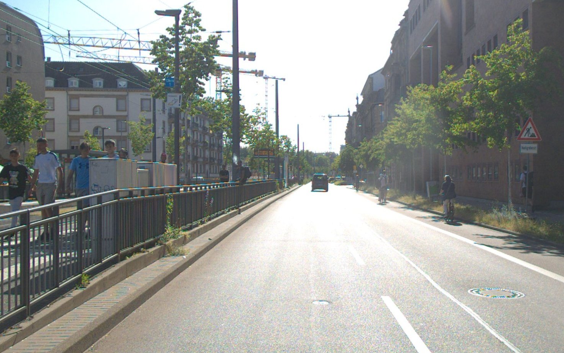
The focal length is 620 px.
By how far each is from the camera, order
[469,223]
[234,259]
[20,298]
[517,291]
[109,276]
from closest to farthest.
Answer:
[20,298], [109,276], [517,291], [234,259], [469,223]

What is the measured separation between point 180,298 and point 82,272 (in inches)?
53.2

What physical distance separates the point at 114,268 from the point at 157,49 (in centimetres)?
1015

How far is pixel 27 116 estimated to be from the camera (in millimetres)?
31488

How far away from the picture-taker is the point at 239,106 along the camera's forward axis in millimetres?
29101

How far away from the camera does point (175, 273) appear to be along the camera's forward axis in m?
9.38

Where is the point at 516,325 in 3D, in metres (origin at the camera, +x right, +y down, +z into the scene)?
(2.51, 1.53, 6.52)

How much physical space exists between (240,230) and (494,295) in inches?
400

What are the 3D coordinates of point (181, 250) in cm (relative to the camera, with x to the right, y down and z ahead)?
(-181, 127, 1127)

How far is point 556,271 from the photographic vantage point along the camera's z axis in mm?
10892

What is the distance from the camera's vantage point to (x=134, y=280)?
336 inches

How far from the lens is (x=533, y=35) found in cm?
2589

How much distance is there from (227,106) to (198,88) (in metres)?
12.4

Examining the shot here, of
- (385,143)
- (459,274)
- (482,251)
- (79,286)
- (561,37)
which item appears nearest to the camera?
(79,286)

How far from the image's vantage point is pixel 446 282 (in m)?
9.37

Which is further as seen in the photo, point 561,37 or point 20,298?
point 561,37

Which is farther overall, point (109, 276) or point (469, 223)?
point (469, 223)

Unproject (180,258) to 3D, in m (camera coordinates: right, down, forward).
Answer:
(-1.75, 1.36, 10.84)

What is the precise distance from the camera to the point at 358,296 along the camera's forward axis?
8.33 metres

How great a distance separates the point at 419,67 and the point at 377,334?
59952 millimetres

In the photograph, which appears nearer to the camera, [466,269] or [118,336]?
[118,336]

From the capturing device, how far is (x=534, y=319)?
690 cm

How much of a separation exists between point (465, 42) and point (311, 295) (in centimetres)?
3361
